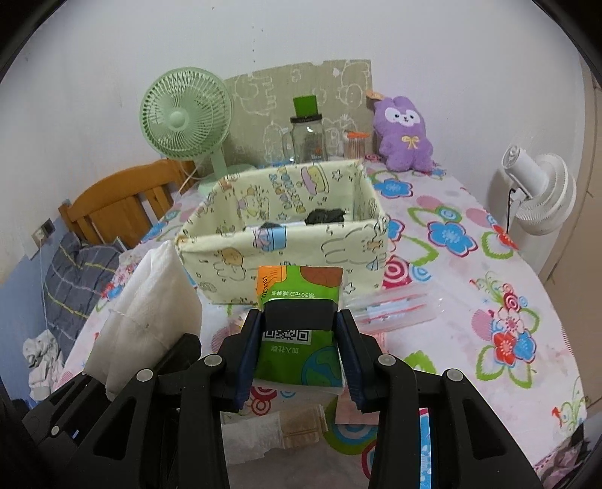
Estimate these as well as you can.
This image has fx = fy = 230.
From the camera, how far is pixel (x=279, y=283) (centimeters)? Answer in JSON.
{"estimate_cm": 12.5}
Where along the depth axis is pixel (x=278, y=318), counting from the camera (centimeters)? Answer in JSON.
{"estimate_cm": 11.0}
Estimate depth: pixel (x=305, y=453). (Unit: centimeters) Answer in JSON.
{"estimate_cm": 13.0}
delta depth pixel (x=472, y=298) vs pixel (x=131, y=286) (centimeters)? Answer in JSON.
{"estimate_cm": 10.9}
